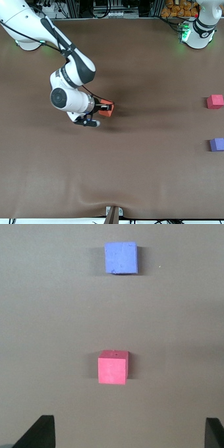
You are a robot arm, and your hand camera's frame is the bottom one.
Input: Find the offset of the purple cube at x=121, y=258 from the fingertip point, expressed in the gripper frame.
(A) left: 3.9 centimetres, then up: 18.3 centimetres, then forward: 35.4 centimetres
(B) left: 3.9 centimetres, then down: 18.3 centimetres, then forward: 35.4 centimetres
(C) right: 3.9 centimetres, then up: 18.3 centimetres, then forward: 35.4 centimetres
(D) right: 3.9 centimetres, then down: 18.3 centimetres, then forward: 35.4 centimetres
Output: (A)
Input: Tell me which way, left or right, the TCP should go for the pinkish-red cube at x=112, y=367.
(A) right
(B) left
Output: (B)
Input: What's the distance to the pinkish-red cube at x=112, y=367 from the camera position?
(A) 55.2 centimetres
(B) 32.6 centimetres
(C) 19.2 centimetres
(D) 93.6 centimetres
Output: (A)
